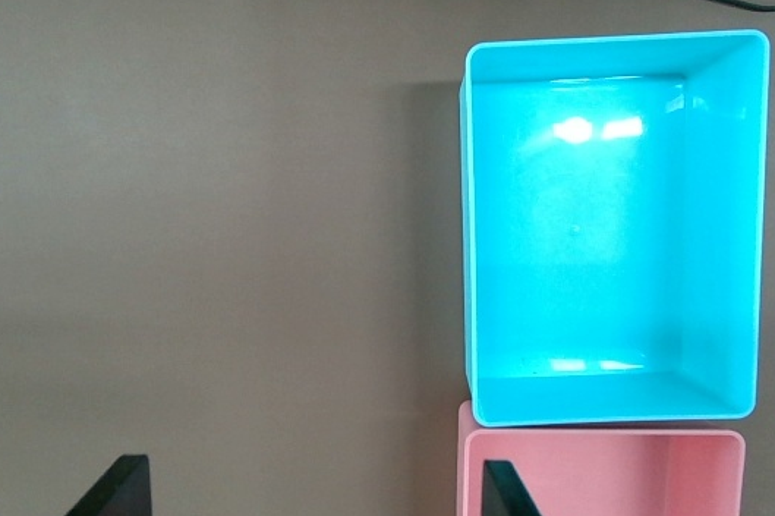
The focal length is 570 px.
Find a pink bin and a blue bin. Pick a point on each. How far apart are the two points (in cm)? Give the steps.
Pink bin: at (655, 490), depth ≈ 58.8 cm
Blue bin: at (613, 150), depth ≈ 55.6 cm
Difference in the image plane ≈ 35.4 cm
Depth difference = 58.8 - 55.6 = 3.2 cm
Straight-line distance = √(difference in the image plane² + depth difference²) = √(35.4² + 3.2²) = 35.5 cm
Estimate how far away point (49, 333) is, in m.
0.592
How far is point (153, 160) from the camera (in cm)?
57.0
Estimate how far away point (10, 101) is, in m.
0.567
